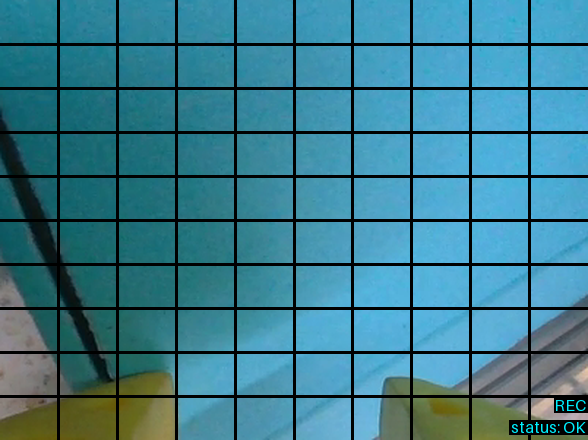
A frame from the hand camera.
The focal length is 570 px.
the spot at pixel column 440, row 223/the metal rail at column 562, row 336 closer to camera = the spot at pixel column 440, row 223
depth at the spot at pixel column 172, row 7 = 69 millimetres
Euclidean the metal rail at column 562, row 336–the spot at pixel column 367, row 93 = 245 millimetres
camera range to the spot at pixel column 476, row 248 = 129 millimetres
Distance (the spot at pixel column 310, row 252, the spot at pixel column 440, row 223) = 32 millimetres
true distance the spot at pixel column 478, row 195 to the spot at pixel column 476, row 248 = 14 millimetres
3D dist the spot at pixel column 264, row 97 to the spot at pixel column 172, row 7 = 19 millimetres
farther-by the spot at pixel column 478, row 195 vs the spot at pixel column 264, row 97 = 39 millimetres
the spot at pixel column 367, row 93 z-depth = 92 millimetres
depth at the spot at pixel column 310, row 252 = 100 millimetres
